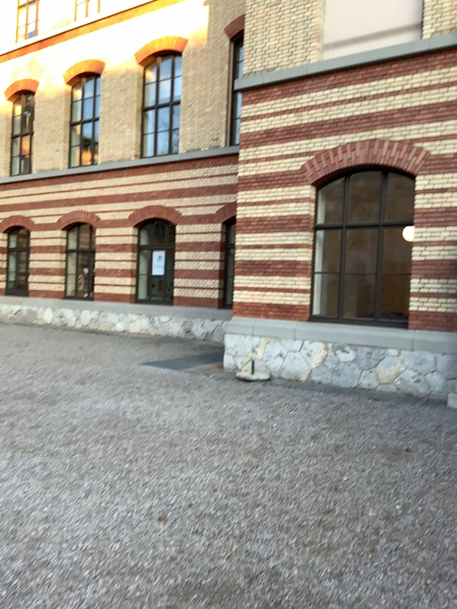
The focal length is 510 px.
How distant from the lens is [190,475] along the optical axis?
4.07 meters

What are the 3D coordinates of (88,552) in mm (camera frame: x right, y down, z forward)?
(-823, 1500, 2982)

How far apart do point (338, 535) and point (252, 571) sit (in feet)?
2.26

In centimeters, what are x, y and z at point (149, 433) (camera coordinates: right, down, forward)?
(-74, 129, 481)

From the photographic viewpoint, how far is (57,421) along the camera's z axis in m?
4.89

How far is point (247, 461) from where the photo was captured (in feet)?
14.3

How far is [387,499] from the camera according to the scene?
3758mm

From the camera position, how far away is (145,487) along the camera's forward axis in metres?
3.83

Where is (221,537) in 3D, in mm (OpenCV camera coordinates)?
(-39, 1506, 3172)

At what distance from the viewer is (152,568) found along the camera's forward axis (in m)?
2.83

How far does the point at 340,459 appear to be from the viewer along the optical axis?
4430 millimetres

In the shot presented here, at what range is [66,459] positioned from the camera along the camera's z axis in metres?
4.21

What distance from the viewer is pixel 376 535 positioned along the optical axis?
3.24 meters

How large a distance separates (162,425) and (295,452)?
1330mm
